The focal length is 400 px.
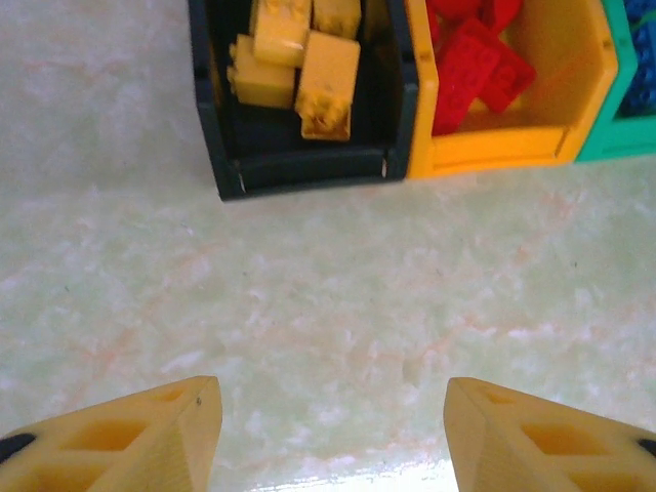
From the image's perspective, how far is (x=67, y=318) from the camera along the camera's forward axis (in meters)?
0.260

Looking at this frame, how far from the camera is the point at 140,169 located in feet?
0.909

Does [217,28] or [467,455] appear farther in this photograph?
[217,28]

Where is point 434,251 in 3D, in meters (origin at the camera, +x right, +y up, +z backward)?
(0.077, -0.004, -0.291)

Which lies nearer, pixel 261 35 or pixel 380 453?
pixel 261 35

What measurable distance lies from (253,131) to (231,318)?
13.1 centimetres

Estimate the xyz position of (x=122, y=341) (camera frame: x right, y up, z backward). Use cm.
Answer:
(-13.5, -6.3, -26.2)

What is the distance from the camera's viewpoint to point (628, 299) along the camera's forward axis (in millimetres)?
302

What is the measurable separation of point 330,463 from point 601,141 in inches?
11.07

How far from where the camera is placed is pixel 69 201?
269mm

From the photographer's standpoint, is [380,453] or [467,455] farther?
[380,453]

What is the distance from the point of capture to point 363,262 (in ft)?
0.935

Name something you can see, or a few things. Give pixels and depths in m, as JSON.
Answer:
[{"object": "black container", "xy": [298, 174], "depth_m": 0.251}]

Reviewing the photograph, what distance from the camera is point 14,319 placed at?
25.7cm

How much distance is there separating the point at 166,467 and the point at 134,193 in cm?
24.5

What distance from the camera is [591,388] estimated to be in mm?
290

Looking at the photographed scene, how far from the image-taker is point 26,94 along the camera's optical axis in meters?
0.275

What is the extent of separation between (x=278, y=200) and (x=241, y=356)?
10.9 centimetres
